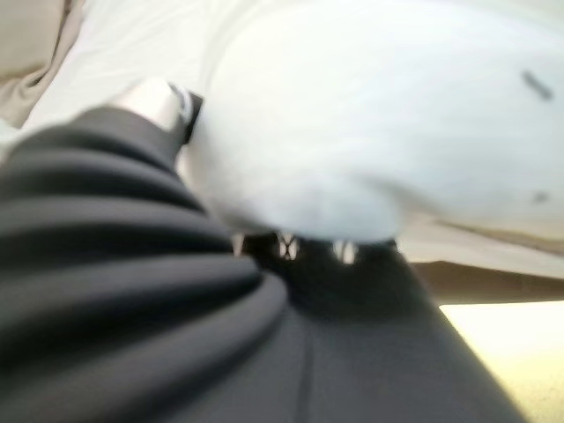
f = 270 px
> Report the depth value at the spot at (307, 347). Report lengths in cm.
5.9 cm.
